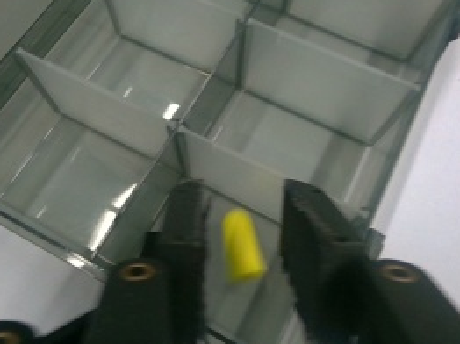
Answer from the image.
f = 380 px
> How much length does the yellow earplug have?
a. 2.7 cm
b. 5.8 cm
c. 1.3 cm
a
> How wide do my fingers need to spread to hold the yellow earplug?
1.3 cm.
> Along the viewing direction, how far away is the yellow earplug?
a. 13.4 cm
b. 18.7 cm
a
